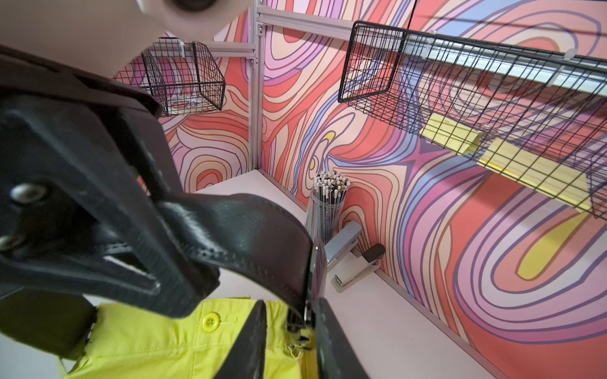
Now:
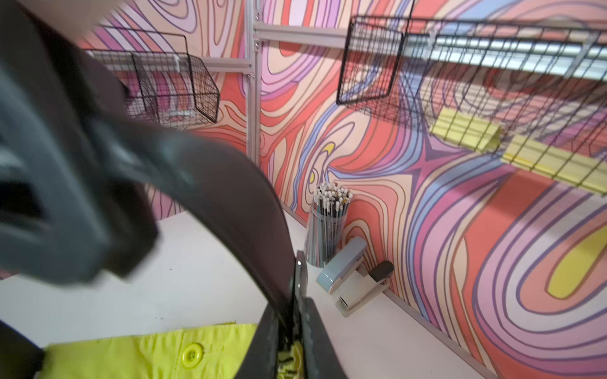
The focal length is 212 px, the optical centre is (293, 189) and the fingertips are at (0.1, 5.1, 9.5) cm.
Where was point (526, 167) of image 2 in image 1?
[496, 171]
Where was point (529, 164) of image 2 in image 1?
[499, 169]
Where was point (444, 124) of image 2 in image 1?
[432, 128]
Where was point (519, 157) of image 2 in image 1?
[491, 162]
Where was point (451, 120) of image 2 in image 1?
[439, 126]
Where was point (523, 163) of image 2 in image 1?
[494, 167]
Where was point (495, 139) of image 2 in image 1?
[474, 145]
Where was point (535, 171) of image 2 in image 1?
[503, 174]
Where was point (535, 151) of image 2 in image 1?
[504, 158]
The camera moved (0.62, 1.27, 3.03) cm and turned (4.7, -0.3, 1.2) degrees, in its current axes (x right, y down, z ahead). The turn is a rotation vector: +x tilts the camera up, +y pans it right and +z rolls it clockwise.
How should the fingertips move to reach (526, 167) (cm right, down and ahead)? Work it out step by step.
Same point in image 1: (496, 171)
Lens distortion: small
Without the rotation = (496, 171) rotated by (-4.7, 0.3, -1.2) degrees = (497, 184)
Shift in x = 497 - 526 = -29 px
Pixels from centre = 497 - 293 = 204 px
Depth = (focal length × move right - pixels from centre × move ahead) / shift = (212 × 0.62 - 204 × 3.03) / (-29) = (131.44 - 618.12) / (-29) = -486.68 / (-29) = 16.8 cm
Right of the camera = (x - centre x) × depth / focal length = (526 - 293) × 16.8 / 212 = 18.5 cm
Down from the camera = (y - centre y) × depth / focal length = (167 - 189) × 16.8 / 212 = -1.7 cm
Offset = (right, down, depth) - fingertips = (18.5, -1.7, 16.8) - (0.1, 5.1, 9.5) = (18.4, -6.8, 7.3) cm
Is that point where the fingertips would close? no
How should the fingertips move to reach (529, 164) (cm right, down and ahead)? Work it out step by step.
Same point in image 1: (499, 169)
Lens distortion: small
Without the rotation = (499, 169) rotated by (-4.7, 0.3, -1.2) degrees = (500, 182)
Shift in x = 500 - 529 = -29 px
Pixels from centre = 500 - 293 = 207 px
Depth = (focal length × move right - pixels from centre × move ahead) / shift = (212 × 0.62 - 207 × 3.03) / (-29) = (131.44 - 627.21) / (-29) = -495.77 / (-29) = 17.1 cm
Right of the camera ≈ 19.1 cm
Down from the camera ≈ -1.8 cm
Offset = (right, down, depth) - fingertips = (19.1, -1.8, 17.1) - (0.1, 5.1, 9.5) = (19.0, -6.9, 7.6) cm
Is that point where the fingertips would close? no
